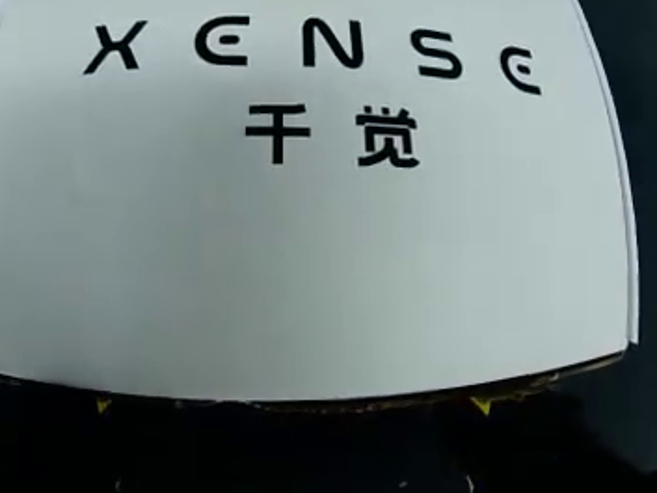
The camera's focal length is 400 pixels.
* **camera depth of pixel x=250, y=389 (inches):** 3
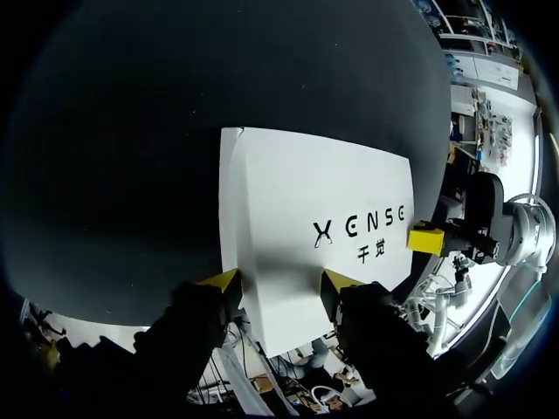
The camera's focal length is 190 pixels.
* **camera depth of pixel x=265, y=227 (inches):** 4
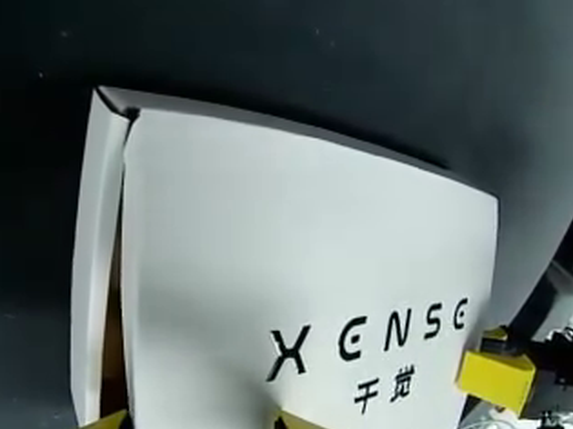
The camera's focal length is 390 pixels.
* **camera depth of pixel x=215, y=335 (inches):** 4
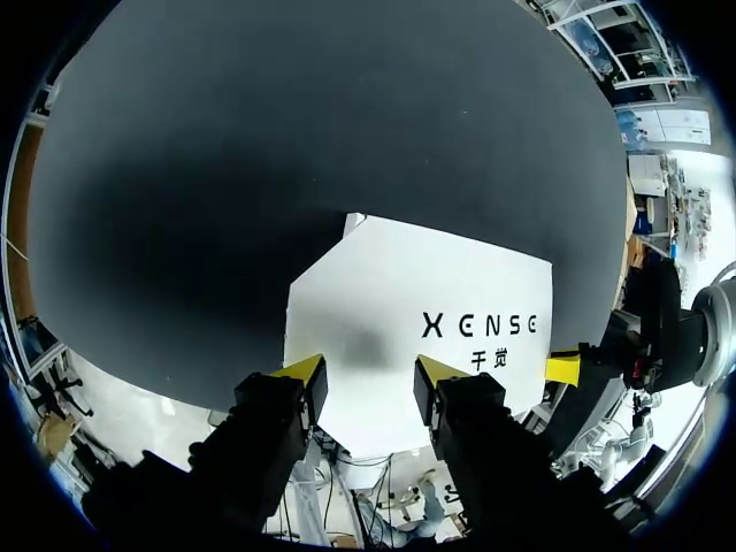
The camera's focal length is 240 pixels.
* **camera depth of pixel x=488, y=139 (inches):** 8
